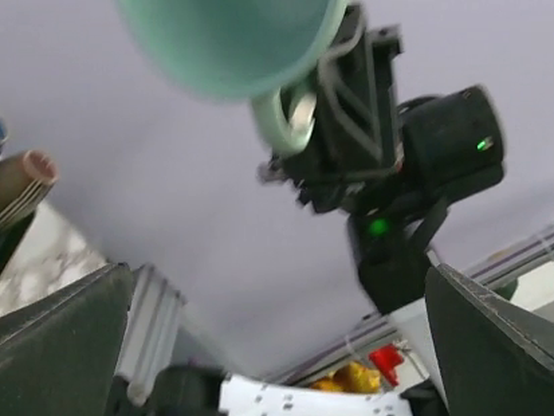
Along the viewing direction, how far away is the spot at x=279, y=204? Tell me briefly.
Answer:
74.7 cm from the camera.
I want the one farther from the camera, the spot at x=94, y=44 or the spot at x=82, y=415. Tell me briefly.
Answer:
The spot at x=94, y=44.
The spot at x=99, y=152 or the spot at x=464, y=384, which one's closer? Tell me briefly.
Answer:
Should be the spot at x=464, y=384.
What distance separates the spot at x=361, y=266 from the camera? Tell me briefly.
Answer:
37.4 cm from the camera.
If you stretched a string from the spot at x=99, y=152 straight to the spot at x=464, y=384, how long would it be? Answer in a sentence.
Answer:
It's about 66.2 cm.
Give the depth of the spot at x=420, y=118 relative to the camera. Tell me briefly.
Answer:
Somewhere near 34.9 cm.
